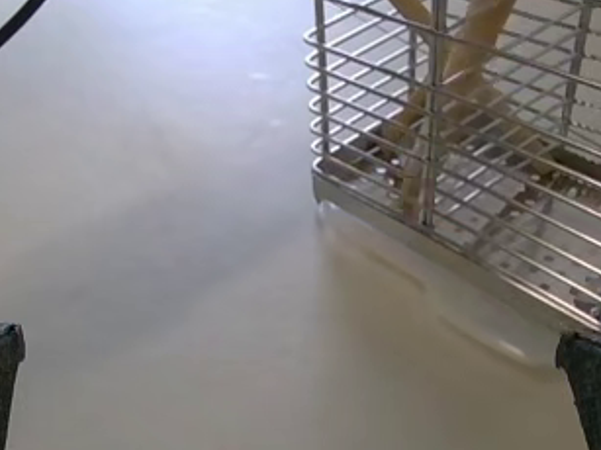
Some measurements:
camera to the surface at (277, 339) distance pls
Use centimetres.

~30.4 centimetres

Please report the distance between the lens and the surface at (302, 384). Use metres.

~0.285 metres

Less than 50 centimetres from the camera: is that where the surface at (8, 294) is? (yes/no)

yes

